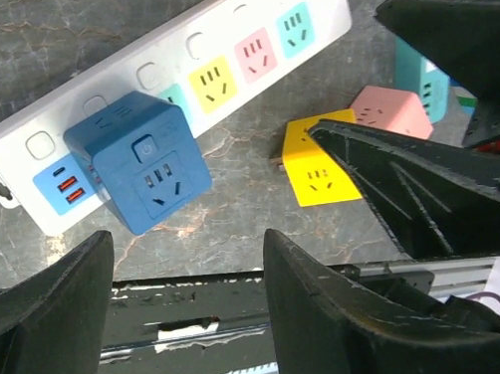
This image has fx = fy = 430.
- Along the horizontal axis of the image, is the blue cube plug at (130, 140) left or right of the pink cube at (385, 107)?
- Left.
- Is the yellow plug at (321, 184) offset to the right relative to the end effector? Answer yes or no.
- Yes.
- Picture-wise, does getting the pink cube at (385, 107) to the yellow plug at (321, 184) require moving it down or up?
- Down.
